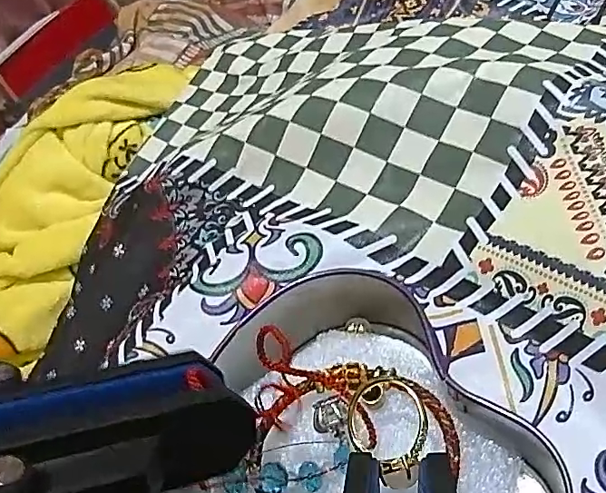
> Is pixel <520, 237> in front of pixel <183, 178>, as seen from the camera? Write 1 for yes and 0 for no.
1
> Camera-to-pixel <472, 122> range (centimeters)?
19.5 cm.
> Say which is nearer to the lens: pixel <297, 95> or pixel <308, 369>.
Pixel <308, 369>.
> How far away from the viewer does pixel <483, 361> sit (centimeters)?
15.6 cm.
